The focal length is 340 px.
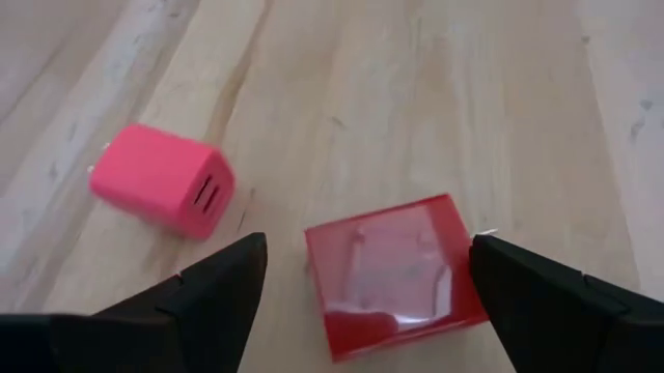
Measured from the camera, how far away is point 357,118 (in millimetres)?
164

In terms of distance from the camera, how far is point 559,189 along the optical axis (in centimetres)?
14.4

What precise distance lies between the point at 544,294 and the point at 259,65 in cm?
16.6

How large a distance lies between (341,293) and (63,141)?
0.16 metres

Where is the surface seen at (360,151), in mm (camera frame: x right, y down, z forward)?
(13, -17, 156)

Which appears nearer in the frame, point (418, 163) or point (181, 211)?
point (181, 211)

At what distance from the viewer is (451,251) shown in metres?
0.11

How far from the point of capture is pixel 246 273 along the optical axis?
0.09m

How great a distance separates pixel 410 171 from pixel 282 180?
0.188 feet

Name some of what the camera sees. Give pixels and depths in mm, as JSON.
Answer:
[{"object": "flat red block", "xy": [394, 275], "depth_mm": 106}, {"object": "pink cube-shaped block", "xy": [161, 181], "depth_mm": 117}]

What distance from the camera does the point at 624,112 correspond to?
6.29 inches

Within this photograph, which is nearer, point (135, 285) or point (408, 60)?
point (135, 285)

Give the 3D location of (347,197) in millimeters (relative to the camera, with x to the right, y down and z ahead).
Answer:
(6, 4, 146)

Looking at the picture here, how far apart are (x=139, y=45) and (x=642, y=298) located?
236mm

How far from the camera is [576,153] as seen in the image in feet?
0.49

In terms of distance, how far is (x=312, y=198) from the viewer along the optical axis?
14.7 cm

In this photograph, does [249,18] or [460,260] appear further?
[249,18]

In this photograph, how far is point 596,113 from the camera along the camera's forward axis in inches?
6.30
